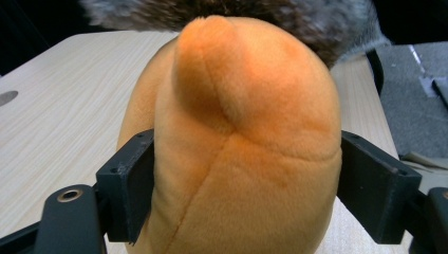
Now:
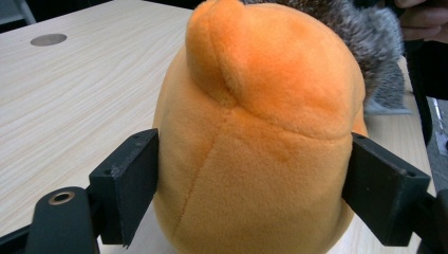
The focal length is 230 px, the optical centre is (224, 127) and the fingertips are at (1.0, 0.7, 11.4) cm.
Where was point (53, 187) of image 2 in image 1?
out of view
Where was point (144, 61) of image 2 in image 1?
[97, 96]
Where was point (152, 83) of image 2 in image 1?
[107, 116]
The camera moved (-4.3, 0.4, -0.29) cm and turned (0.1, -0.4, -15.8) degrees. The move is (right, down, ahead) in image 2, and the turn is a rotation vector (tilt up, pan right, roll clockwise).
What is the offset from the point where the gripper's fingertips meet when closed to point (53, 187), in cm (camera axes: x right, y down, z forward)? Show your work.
Match in image 1: out of view, so can't triangulate
Depth ≈ 17.2 cm
Right of the camera ≈ -12.9 cm
Down from the camera ≈ 4.6 cm
From the fingertips = (right, down, depth) − fingertips = (-12.9, 4.6, 17.2) − (1.0, 0.7, 11.4) = (-13.9, 3.9, 5.8) cm
Would the fingertips close on that exact spot? no
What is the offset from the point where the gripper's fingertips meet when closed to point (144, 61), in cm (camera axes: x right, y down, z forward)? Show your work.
Match in image 1: (97, 96)
Lens distortion: small
With the camera's turn undone = (97, 96) rotated by (-0.1, 0.4, 15.8) degrees = (112, 63)
Shift in x = 112 − 144 = -32 px
Pixels from centre = 112 − 224 = -112 px
Depth = (focal length × move right − pixels from centre × move ahead) ÷ shift = (230 × (-4.3) − (-112) × (-0.29)) ÷ (-32) = (-989 − 32.48) ÷ (-32) = -1021.48 ÷ (-32) = 31.9 cm
Right of the camera = (x − centre x) × depth ÷ focal length = (144 − 224) × 31.9 ÷ 230 = -11.1 cm
Down from the camera = (y − centre y) × depth ÷ focal length = (61 − 127) × 31.9 ÷ 230 = -9.2 cm
From the fingertips = (right, down, depth) − fingertips = (-11.1, -9.2, 31.9) − (1.0, 0.7, 11.4) = (-12.1, -9.9, 20.5) cm
Would the fingertips close on that exact spot? no
